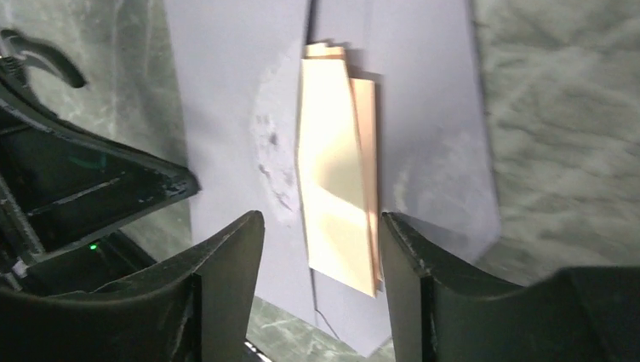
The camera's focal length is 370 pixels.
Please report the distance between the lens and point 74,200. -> 18.8 cm
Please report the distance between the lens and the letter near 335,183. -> 16.1 cm
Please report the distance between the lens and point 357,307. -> 19.2 cm
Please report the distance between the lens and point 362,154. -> 14.5 cm
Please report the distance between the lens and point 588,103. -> 9.5 cm
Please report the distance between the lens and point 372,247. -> 16.4 cm
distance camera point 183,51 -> 18.5 cm
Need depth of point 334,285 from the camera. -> 19.5 cm
